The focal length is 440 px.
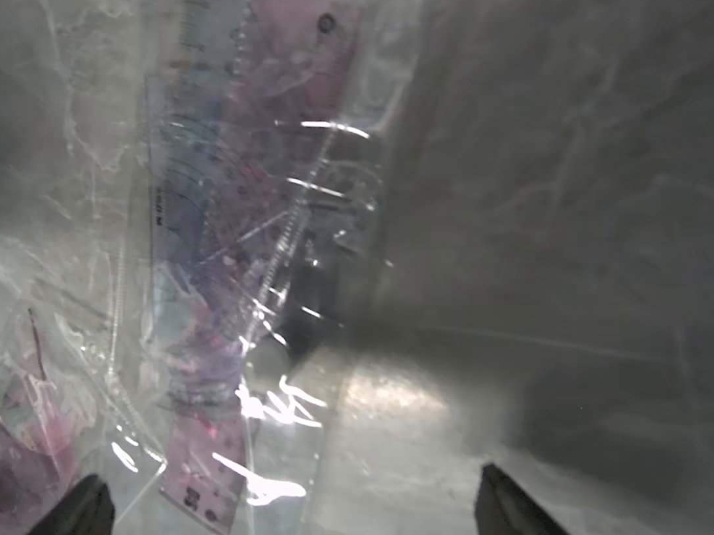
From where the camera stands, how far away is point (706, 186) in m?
0.095

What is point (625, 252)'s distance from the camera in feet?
0.331

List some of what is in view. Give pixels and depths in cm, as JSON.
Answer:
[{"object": "ruler bag", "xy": [267, 191], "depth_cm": 11.9}]

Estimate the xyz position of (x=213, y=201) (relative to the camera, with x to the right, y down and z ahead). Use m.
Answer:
(-0.042, -0.018, 0.124)

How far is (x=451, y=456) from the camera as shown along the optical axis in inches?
4.73

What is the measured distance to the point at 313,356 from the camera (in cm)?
12.6

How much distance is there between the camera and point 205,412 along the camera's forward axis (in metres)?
0.141

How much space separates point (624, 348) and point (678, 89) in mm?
49

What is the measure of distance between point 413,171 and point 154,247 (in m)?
0.084

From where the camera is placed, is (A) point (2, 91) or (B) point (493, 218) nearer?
(B) point (493, 218)

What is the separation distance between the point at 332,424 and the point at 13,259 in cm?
13.8

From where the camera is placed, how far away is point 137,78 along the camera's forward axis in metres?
0.123

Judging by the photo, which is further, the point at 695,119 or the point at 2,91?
the point at 2,91

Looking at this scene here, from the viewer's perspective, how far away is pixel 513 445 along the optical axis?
0.116m

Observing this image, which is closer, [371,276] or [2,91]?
[371,276]

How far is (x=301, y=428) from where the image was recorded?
13.1cm

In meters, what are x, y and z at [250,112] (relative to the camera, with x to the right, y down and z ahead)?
(-0.029, -0.040, 0.115)

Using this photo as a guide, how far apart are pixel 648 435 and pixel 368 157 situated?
0.083 m
